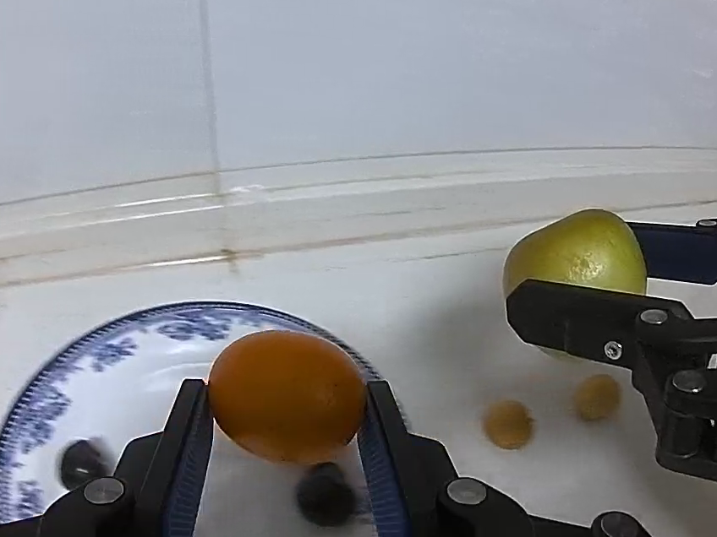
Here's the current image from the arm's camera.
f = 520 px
Q1. After rotating the image 180 degrees, does the orange seen at 287,396 appear to the left of the green fruit seen at 588,247?
A1. no

Q2. Reading the picture downward from its upper edge, which comes last, the orange seen at 287,396 or the green fruit seen at 588,247?
A2. the orange

